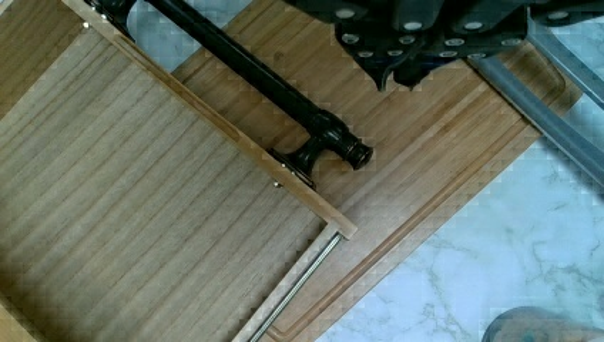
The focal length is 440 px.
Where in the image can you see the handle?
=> (285, 91)
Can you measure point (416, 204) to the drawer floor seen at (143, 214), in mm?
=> 267mm
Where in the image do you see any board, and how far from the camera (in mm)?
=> (428, 164), 423mm
